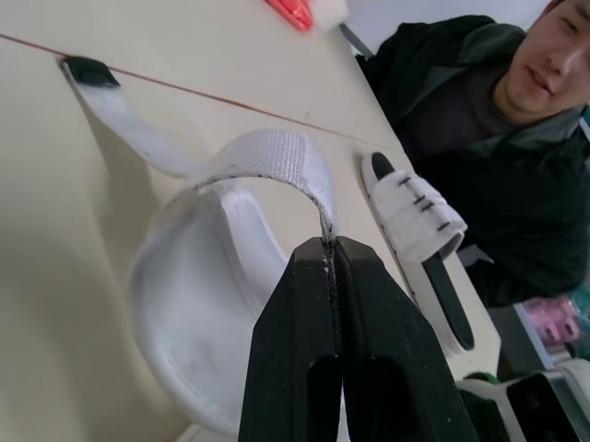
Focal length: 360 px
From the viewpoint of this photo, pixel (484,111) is 77.2 cm away.
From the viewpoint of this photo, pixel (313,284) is 7.1 cm away.
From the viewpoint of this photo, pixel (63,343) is 12.1 cm away.
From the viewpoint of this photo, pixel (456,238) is 43.2 cm away.
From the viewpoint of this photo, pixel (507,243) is 81.5 cm away.
